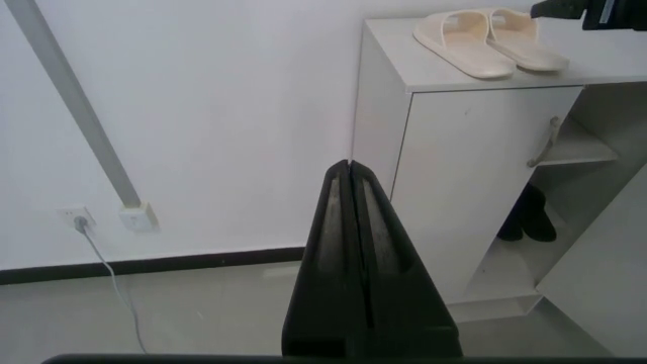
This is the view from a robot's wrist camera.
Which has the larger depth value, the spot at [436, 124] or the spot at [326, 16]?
The spot at [326, 16]
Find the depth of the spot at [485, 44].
43.4 cm
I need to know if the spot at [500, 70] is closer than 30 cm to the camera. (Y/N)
N
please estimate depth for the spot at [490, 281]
87.8 cm
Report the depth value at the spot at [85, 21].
53.4 cm
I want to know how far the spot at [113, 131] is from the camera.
66.6 cm
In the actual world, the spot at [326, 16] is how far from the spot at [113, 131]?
48.1 cm
